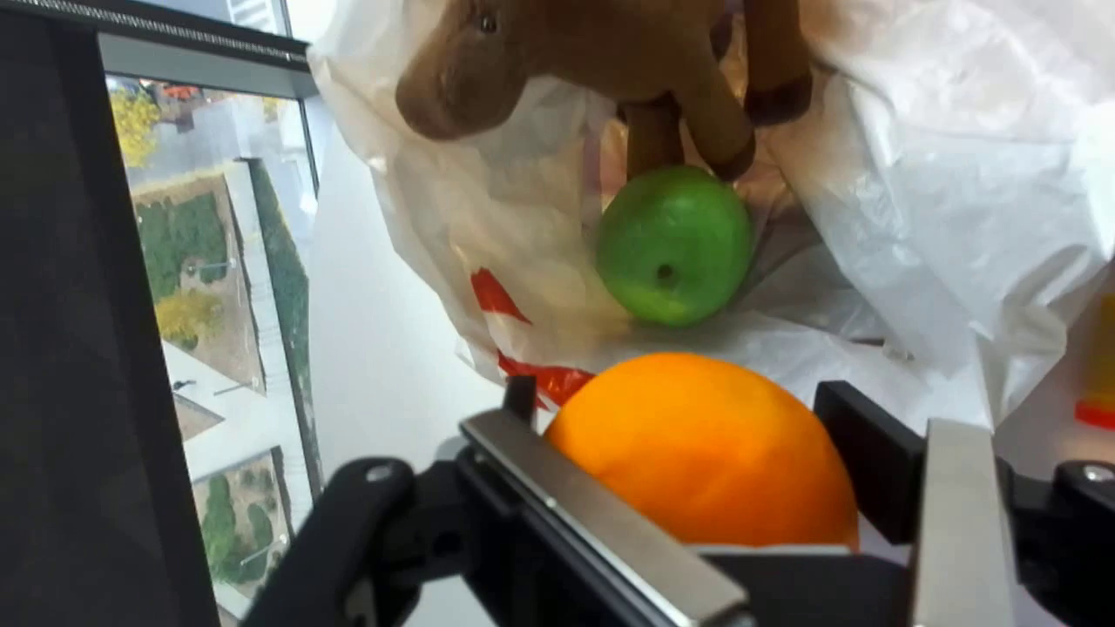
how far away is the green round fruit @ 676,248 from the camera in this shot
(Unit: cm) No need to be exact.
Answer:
30cm.
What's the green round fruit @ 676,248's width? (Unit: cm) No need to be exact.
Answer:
7cm.
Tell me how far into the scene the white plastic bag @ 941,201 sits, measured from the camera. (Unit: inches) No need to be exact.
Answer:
10in.
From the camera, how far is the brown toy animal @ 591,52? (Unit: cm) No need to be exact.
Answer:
25cm.
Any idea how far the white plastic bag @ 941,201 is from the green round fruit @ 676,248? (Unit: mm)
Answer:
106mm.
